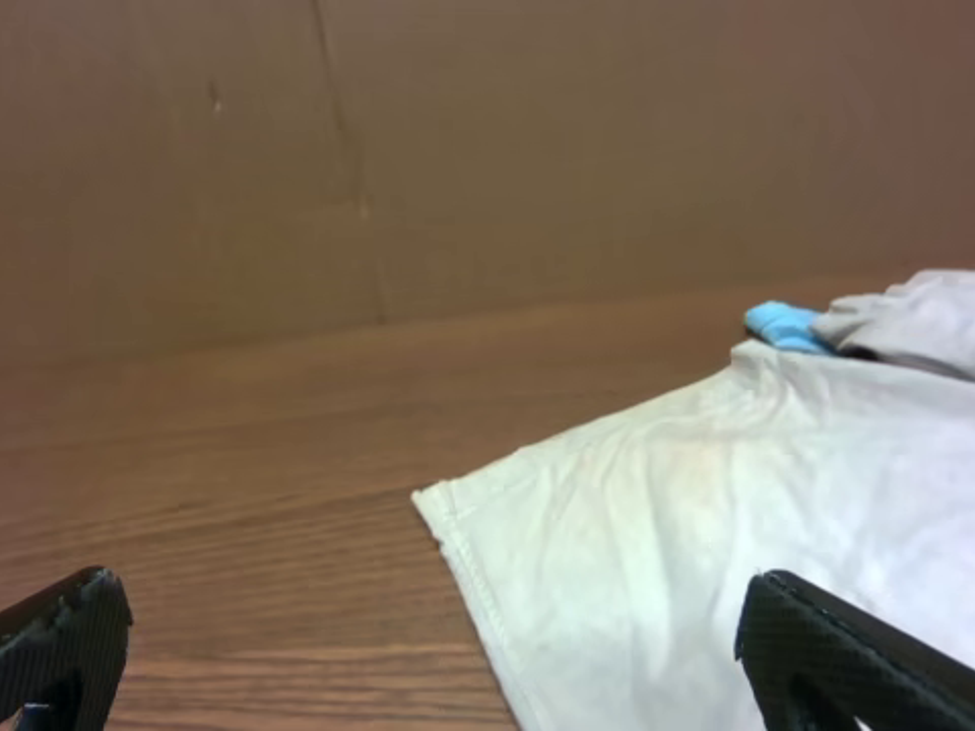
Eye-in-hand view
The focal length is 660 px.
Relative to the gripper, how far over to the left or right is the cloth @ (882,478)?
7.9 inches right
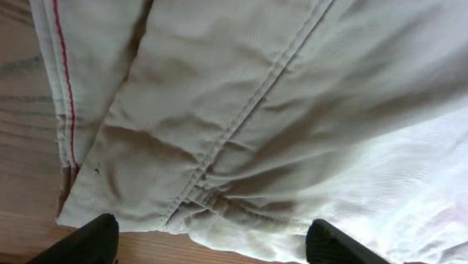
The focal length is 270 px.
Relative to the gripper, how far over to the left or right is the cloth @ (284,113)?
1.0 inches right
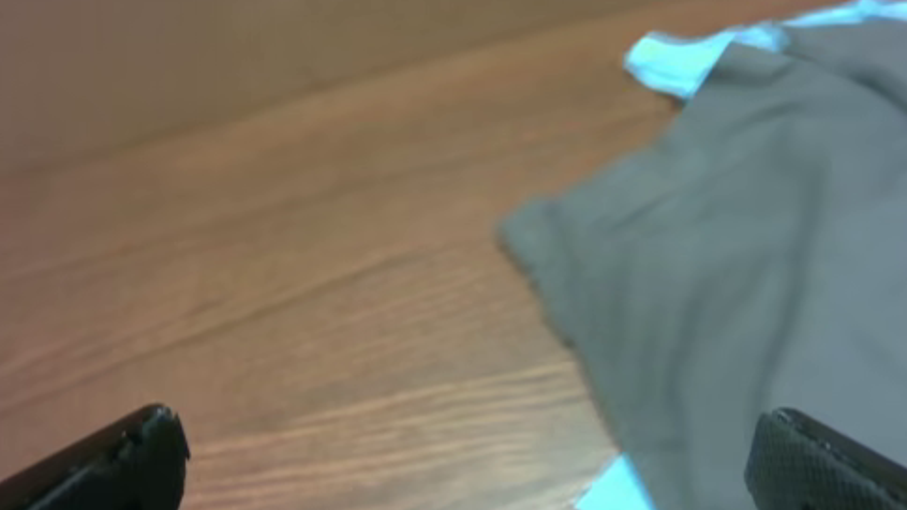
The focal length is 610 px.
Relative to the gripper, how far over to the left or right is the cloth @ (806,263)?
8.0 inches right
